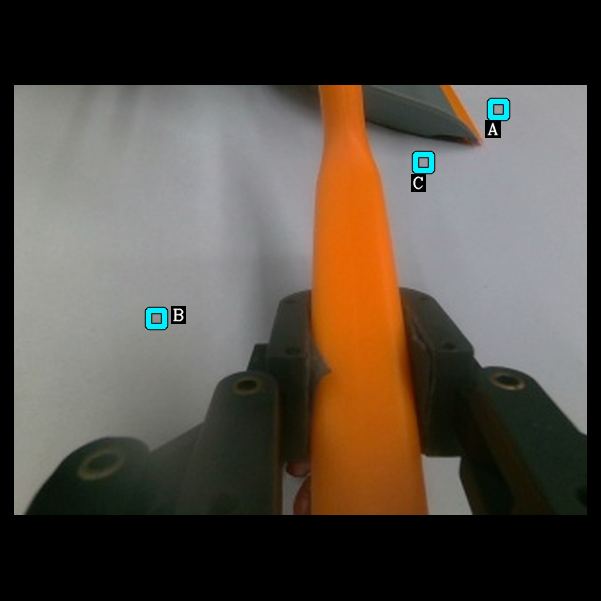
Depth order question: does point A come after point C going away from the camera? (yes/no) yes
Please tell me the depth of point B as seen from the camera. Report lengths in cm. 15.9 cm
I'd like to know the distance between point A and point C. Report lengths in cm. 12.6 cm
